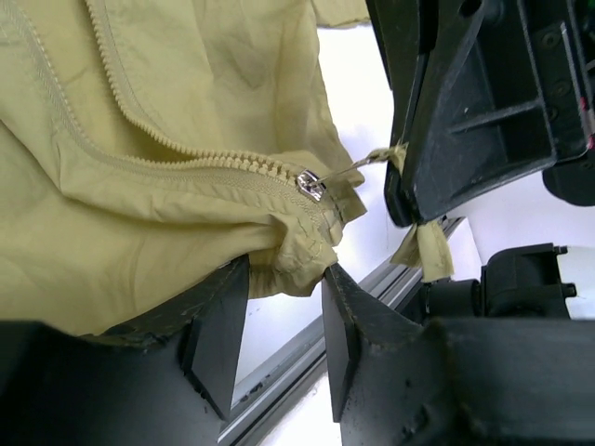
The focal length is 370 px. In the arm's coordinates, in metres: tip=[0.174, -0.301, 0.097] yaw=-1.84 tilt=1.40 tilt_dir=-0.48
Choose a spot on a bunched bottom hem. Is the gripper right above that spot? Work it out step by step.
Bunched bottom hem: at (297, 245)
Spot straight below the gripper: (282, 267)
Gap right in the picture ≈ -0.014 m, after correcting for the viewing angle (in raw pixels, the point is right of the landing spot)
Gap up in the picture ≈ 0.000 m
Picture right, in the arm's axes = (cos(yaw), sin(yaw)) = (cos(-1.84), sin(-1.84)) = (-0.266, -0.964)
Picture up, in the arm's axes = (-sin(yaw), cos(yaw)) = (0.964, -0.266)
Move = gap right × picture right + gap up × picture up = -0.014 × (-0.266, -0.964) + 0.000 × (0.964, -0.266) = (0.004, 0.013) m
New position = tip + move = (0.174, -0.301) + (0.004, 0.013) = (0.178, -0.288) m
Length of the move = √(0.004² + 0.013²) = 0.014 m
Lined up (within 0.02 m)? 0.014 < 0.02, so yes
